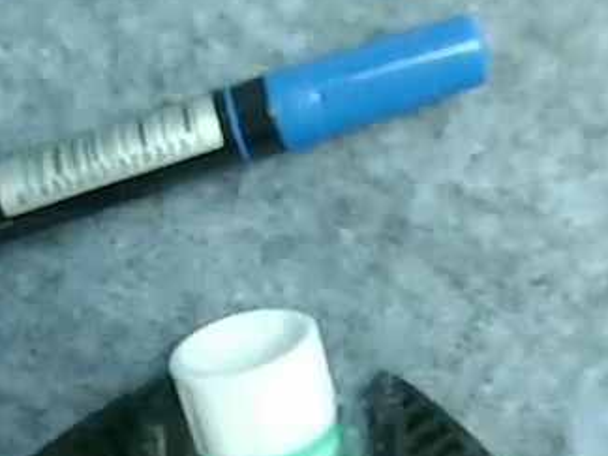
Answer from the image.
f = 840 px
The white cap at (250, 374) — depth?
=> The white cap at (250, 374) sits about 10.1 cm away.
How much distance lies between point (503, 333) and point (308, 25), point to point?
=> approx 5.1 cm
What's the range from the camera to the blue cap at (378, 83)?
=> Roughly 10.2 cm.
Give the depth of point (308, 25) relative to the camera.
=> Roughly 10.8 cm from the viewpoint.
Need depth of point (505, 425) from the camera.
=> Approximately 12.7 cm.
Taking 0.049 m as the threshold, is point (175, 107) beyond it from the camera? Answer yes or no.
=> yes
